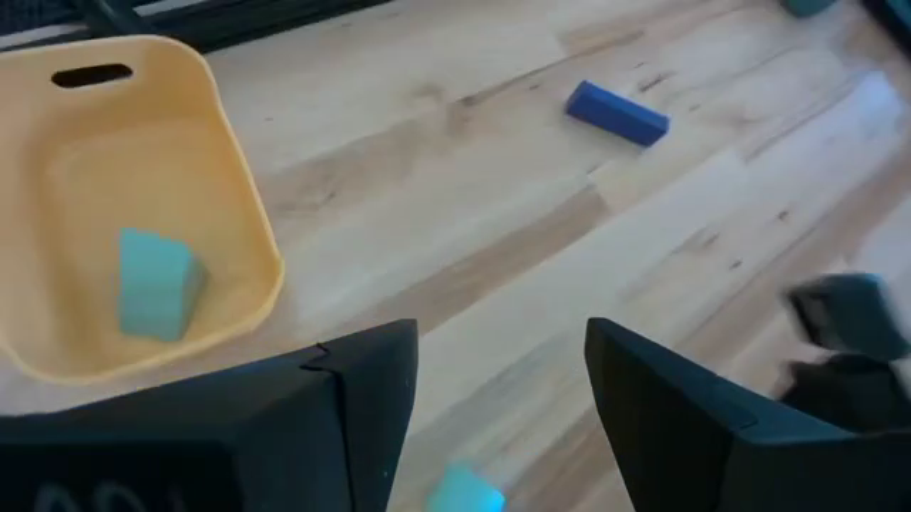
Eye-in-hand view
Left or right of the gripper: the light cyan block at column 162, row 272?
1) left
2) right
1)
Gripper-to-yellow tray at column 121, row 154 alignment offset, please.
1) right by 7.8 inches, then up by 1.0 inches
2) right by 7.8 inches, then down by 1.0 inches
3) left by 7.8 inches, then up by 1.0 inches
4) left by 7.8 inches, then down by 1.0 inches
3)
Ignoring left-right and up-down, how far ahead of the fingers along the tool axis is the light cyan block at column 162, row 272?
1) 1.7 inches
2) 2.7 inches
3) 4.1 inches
3)
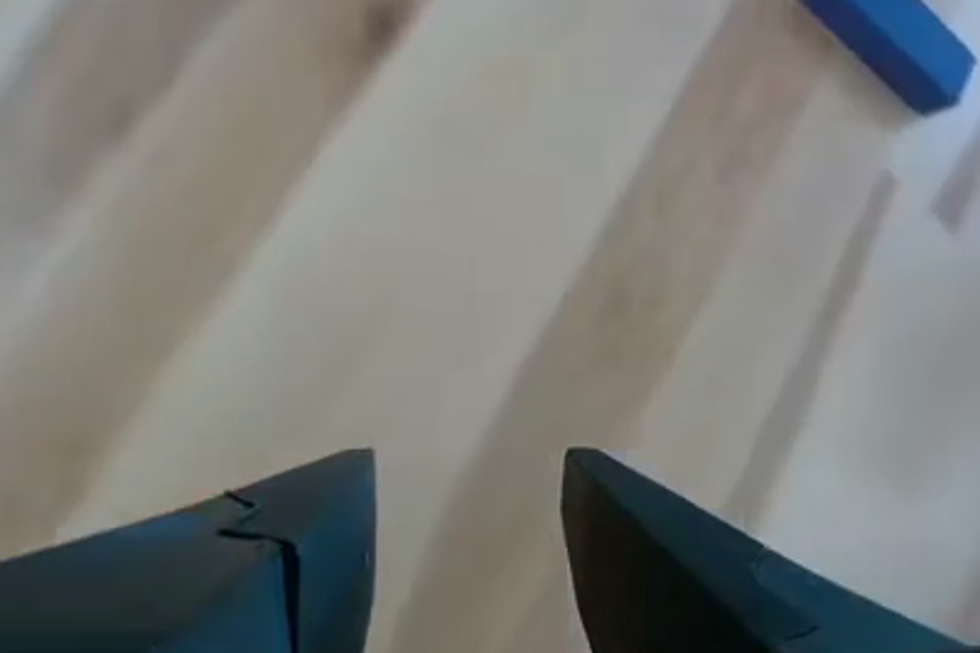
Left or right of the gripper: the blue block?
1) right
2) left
1)
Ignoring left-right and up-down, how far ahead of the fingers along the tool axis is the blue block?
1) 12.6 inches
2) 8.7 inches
2)
